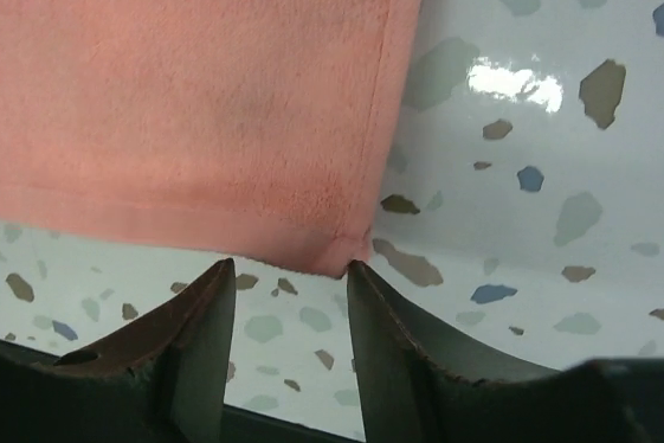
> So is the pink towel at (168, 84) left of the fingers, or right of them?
left
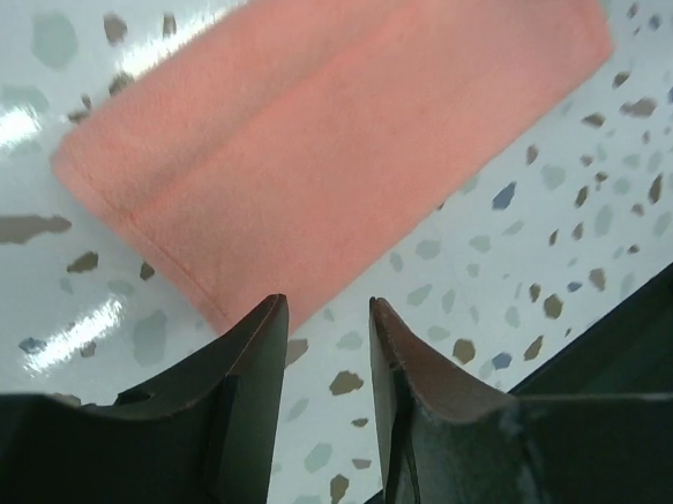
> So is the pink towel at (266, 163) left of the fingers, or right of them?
left
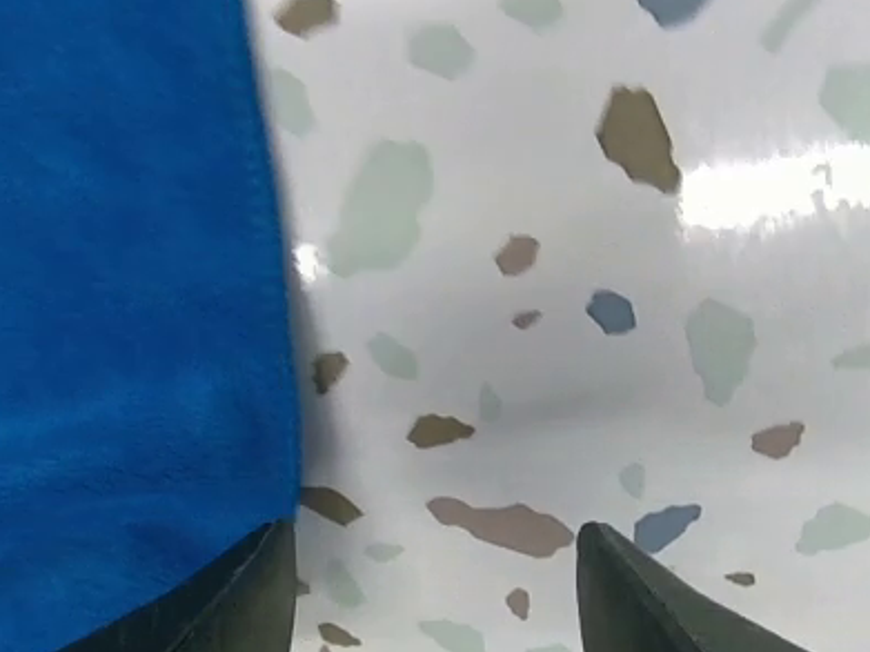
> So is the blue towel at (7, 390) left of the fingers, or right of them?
left
